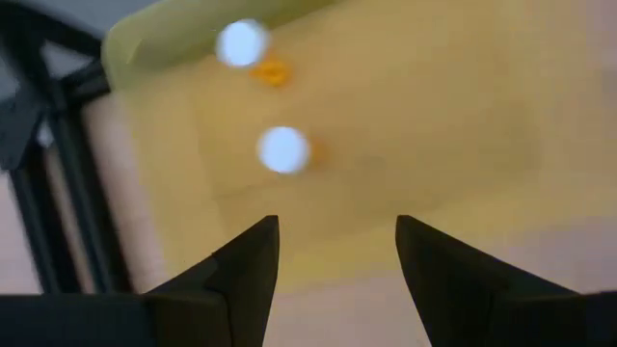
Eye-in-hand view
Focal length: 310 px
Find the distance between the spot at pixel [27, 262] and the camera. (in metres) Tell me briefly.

Somewhere near 0.278 m.

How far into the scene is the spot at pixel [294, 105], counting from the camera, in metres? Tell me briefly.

Close to 0.237 m.

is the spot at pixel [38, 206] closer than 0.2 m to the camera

nope

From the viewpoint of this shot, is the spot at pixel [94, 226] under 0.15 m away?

nope

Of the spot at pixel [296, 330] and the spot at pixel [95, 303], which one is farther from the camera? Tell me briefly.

the spot at pixel [296, 330]

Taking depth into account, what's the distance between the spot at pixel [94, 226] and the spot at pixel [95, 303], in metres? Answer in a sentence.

I get 0.271 m.

